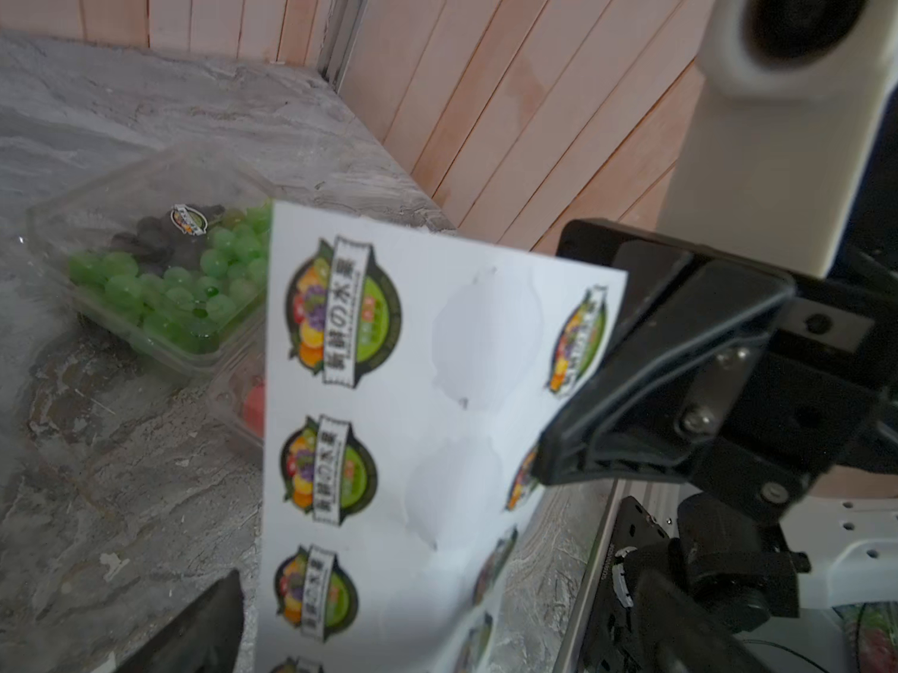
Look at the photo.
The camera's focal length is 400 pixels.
Query: Please estimate the fingertips' distance from the grape tray at (155, 288). Answer in cm. Roughly is fine. Answer in a sentence.
Result: The gap is 25 centimeters.
